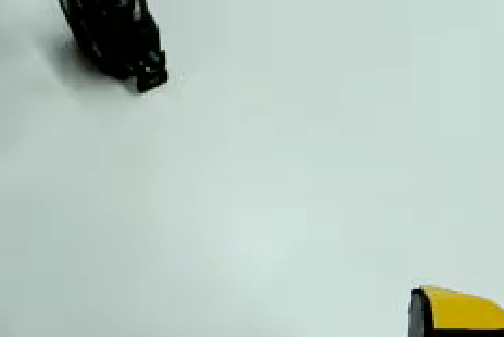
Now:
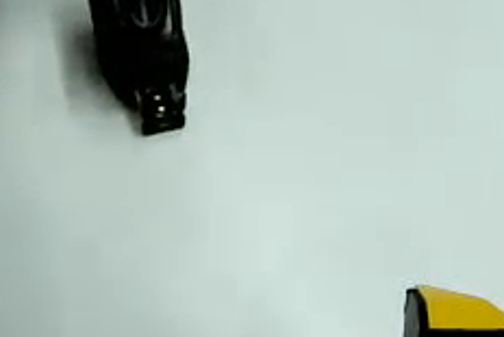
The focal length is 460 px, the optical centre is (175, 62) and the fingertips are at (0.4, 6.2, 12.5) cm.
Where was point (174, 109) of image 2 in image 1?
[158, 67]
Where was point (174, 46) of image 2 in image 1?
[146, 23]
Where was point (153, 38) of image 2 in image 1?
[128, 19]
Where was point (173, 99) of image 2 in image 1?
[155, 61]
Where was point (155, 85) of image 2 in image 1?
[138, 56]
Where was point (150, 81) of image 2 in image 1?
[134, 54]
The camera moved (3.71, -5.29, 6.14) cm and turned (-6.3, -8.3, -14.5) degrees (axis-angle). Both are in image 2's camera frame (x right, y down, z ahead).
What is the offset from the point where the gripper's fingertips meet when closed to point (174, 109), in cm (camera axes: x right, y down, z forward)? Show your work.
Same point in image 1: (158, 67)
Lens distortion: small
With the camera's turn undone = (158, 67) rotated by (6.3, 8.3, 14.5) degrees = (230, 21)
Parallax in y = 21 - 109 = -88 px
Pixels from centre = 21 - 62 = -41 px
Depth = (focal length * move down - pixels from centre * move ahead) / parallax = (460 * (-5.29) - (-41) * 6.14) / (-88) = (-2433.4 - (-251.74)) / (-88) = -2181.66 / (-88) = 24.8 cm
Right of the camera = (x - centre x) * depth / focal length = (174 - 175) * 24.8 / 460 = -0.1 cm
Down from the camera = (y - centre y) * depth / focal length = (109 - 62) * 24.8 / 460 = 2.5 cm
Offset = (right, down, depth) - fingertips = (-0.1, 2.5, 24.8) - (0.4, 6.2, 12.5) = (-0.5, -3.7, 12.3) cm
Between the fingers? no
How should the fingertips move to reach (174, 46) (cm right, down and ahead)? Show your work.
Same point in image 1: (146, 23)
Lens distortion: small
With the camera's turn undone = (146, 23) rotated by (6.3, 8.3, 14.5) degrees = (230, -26)
Parallax in y = -26 - 46 = -72 px
Pixels from centre = -26 - 62 = -88 px
Depth = (focal length * move down - pixels from centre * move ahead) / parallax = (460 * (-5.29) - (-88) * 6.14) / (-72) = (-2433.4 - (-540.32)) / (-72) = -1893.08 / (-72) = 26.3 cm
Right of the camera = (x - centre x) * depth / focal length = (174 - 175) * 26.3 / 460 = -0.1 cm
Down from the camera = (y - centre y) * depth / focal length = (46 - 62) * 26.3 / 460 = -0.9 cm
Offset = (right, down, depth) - fingertips = (-0.1, -0.9, 26.3) - (0.4, 6.2, 12.5) = (-0.5, -7.1, 13.8) cm
Between the fingers? no
